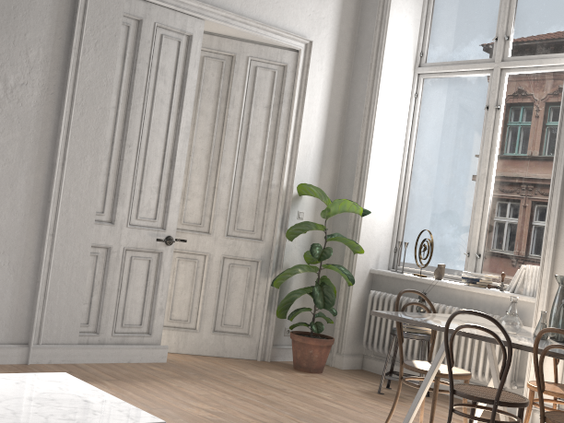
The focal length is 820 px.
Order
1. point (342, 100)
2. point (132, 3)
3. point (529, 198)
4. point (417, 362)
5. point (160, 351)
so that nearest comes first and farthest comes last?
point (417, 362)
point (132, 3)
point (160, 351)
point (529, 198)
point (342, 100)

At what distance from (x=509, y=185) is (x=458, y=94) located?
1.02 meters

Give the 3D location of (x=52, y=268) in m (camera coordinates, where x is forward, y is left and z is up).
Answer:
(5.87, 1.67, -0.42)

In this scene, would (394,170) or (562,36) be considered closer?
(562,36)

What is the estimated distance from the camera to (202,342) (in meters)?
7.17

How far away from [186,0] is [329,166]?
2.18 m

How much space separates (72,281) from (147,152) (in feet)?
3.87

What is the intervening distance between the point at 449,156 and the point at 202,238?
2.38m

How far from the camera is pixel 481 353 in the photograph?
667 centimetres

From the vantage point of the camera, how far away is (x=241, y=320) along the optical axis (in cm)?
730

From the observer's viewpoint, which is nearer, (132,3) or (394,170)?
(132,3)

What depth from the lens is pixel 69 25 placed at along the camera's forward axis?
580cm

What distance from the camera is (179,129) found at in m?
6.57

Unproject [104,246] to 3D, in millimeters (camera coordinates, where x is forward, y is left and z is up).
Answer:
(6183, 1359, -269)

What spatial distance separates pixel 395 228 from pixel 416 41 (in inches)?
70.8

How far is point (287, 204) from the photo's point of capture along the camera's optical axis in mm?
7398

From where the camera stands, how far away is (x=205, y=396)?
5.60m

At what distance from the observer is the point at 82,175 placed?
597 cm

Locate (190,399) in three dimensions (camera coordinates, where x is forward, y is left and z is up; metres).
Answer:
(5.44, 0.61, -1.26)

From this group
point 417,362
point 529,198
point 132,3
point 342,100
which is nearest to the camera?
point 417,362

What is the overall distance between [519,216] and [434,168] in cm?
98

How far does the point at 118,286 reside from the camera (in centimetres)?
629
